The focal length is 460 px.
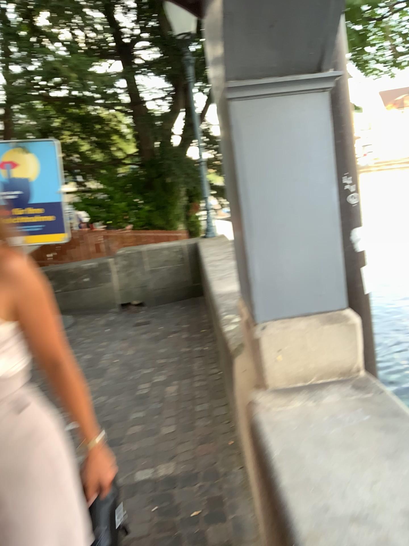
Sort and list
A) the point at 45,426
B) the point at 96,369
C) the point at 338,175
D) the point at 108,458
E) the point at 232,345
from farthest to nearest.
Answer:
the point at 96,369, the point at 232,345, the point at 338,175, the point at 108,458, the point at 45,426

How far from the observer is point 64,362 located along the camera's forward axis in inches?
41.0

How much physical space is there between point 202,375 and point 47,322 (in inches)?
100

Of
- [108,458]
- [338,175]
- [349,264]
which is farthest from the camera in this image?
[349,264]

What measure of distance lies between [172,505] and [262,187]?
148 cm

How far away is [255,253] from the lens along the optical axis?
144cm

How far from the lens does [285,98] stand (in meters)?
1.36

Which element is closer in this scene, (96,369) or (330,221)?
(330,221)

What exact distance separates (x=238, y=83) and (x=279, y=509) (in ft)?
3.67

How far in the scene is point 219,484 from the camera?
2141 mm

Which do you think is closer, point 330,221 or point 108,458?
point 108,458

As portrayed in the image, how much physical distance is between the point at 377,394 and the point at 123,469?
1534 mm

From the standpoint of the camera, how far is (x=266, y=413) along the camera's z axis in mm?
1359

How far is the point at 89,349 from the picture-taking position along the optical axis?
456cm

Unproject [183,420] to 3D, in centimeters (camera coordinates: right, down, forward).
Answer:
(-14, 91, 280)

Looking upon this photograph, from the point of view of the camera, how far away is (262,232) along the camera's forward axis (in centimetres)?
144

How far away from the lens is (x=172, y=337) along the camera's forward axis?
4.55 meters

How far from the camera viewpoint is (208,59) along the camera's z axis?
1321 millimetres

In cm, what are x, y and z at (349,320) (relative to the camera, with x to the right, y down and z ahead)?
(47, 16, 149)

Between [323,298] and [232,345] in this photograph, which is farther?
[232,345]

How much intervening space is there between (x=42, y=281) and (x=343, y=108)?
3.87 ft

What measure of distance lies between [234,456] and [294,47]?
1.88 metres

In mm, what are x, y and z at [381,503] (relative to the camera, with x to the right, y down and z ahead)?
(361, 475, 938)
